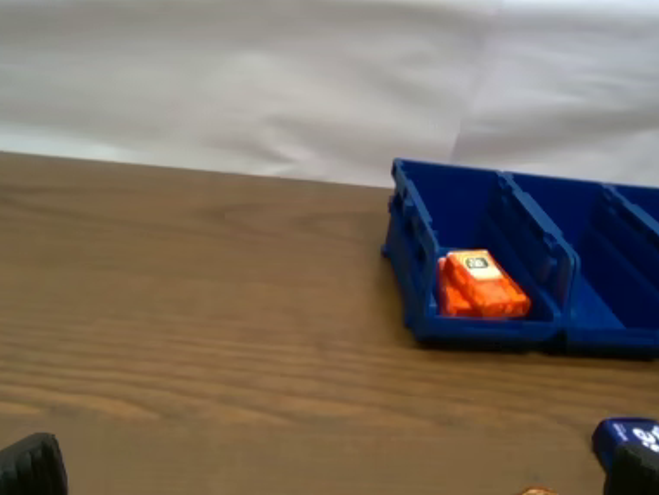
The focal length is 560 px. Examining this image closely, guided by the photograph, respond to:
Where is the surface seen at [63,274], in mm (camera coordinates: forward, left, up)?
(418, 201, -20)

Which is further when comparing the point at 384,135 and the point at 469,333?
the point at 384,135

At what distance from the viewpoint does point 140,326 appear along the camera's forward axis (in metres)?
0.379

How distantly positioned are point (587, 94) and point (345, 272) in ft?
1.072

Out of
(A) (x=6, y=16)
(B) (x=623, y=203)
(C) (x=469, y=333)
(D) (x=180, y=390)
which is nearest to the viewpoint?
(D) (x=180, y=390)

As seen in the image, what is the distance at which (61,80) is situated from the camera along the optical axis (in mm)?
559

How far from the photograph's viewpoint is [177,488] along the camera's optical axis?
276 millimetres

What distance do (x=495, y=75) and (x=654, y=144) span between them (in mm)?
206

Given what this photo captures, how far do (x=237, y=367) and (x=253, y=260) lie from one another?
0.131m

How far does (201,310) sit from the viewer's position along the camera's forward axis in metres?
0.404

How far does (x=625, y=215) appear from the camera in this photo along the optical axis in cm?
46.6

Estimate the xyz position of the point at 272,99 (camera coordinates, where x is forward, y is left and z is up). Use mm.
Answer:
(576, 58, 150)

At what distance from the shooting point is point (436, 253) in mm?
373

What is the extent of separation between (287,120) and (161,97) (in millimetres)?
130

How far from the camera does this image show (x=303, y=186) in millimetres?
618

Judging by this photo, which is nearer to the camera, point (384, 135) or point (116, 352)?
point (116, 352)

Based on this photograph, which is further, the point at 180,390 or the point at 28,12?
the point at 28,12

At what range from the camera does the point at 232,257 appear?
47.2 centimetres

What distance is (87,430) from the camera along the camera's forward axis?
0.983 ft

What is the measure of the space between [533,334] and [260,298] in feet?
0.652

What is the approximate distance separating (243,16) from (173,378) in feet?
1.169

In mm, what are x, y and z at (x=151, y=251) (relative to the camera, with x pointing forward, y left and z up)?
(462, 148, -4)

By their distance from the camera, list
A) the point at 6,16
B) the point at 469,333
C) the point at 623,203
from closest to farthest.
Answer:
the point at 469,333
the point at 623,203
the point at 6,16
